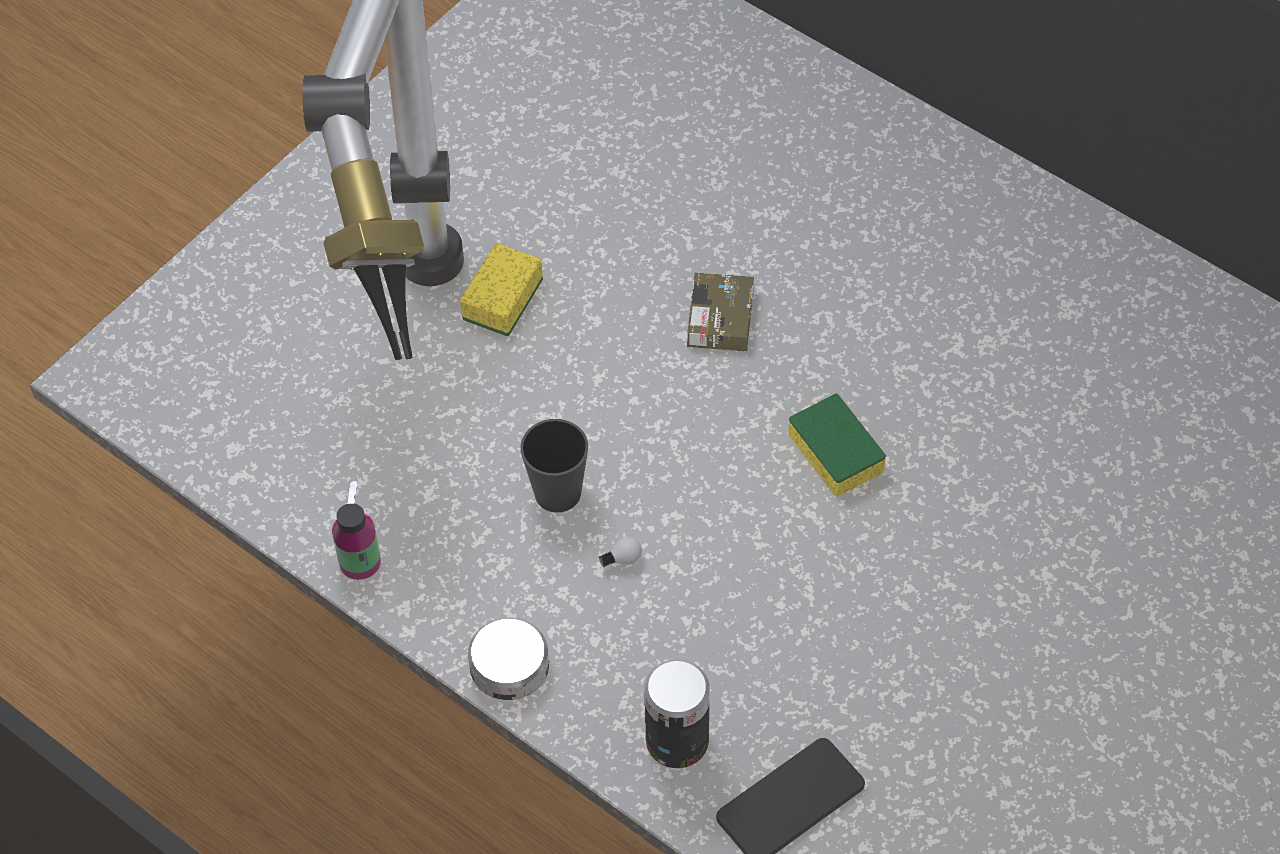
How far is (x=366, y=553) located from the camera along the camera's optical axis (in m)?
2.74

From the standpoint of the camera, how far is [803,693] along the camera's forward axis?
2693 millimetres

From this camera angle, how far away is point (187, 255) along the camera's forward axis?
9.955 feet

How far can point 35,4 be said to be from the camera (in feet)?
13.96

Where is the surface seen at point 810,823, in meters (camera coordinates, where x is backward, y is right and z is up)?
(-2.601, 0.174, -0.405)

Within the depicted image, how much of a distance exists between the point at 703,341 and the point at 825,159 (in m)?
0.32

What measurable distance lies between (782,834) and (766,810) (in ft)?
0.10

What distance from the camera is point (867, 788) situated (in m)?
2.63

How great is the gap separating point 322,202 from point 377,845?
2.911ft

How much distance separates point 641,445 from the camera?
2.87m

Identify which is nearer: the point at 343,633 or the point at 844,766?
the point at 844,766

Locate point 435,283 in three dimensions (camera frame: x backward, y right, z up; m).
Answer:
(-2.994, -0.241, 0.169)

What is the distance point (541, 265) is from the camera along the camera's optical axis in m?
2.98

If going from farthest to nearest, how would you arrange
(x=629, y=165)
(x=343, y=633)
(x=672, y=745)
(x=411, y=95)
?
1. (x=343, y=633)
2. (x=629, y=165)
3. (x=411, y=95)
4. (x=672, y=745)

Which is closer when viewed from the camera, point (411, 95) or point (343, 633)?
point (411, 95)

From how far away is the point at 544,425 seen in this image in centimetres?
278.3

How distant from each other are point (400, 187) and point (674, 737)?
717 mm
